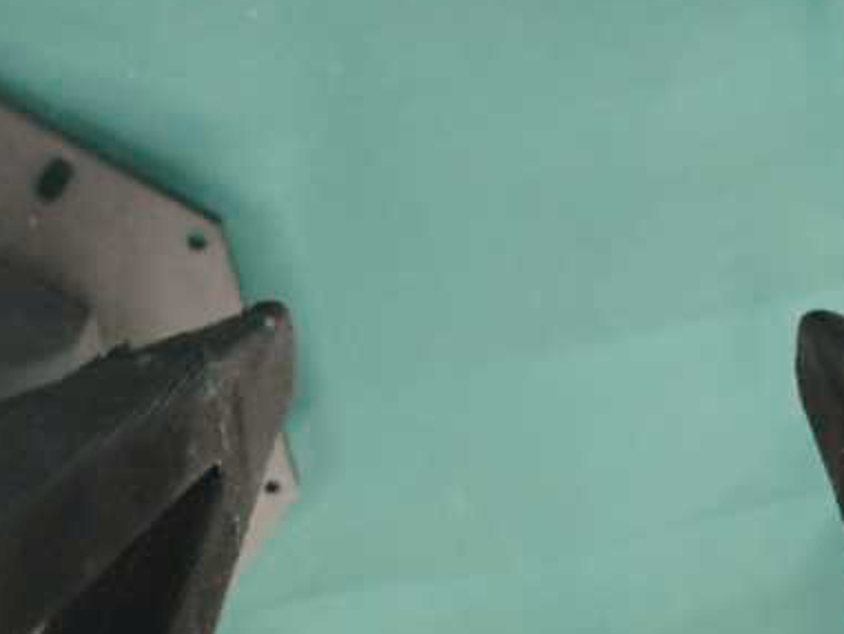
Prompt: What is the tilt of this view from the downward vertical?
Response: about 25°

